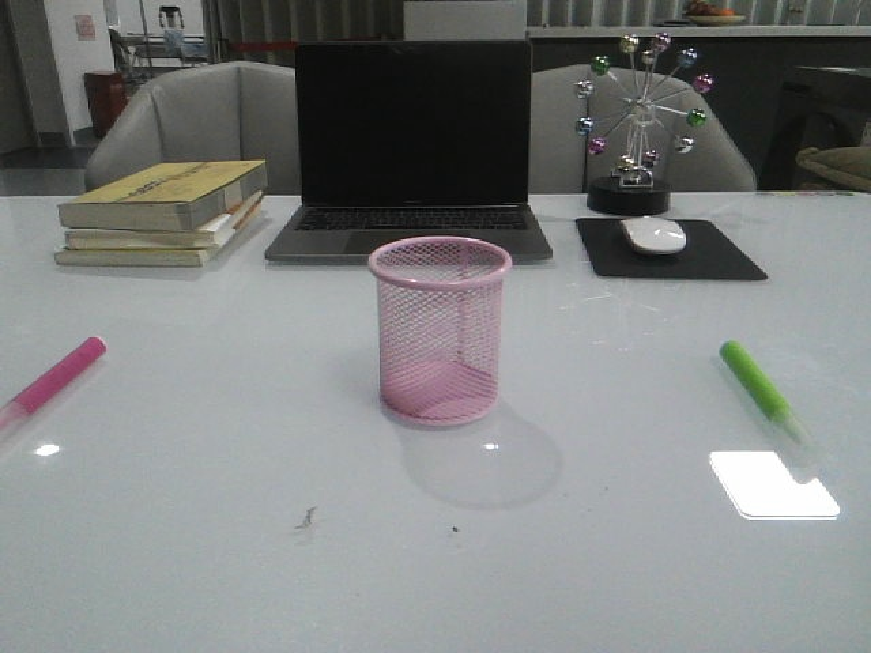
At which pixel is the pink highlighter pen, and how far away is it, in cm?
(95, 347), 49.7 cm
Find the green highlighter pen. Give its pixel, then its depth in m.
(772, 400), 0.414 m
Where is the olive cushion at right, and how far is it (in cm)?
(851, 165), 154.8 cm
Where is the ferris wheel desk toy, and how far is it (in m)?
(653, 93), 1.121 m
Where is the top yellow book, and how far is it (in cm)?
(178, 199), 68.7 cm
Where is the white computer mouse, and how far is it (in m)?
(647, 236), 0.705 m
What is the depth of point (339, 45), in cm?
84.6
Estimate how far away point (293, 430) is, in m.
0.422
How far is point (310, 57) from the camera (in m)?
0.852
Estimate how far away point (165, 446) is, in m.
0.409
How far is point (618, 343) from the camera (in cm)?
53.0
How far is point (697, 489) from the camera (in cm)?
36.8
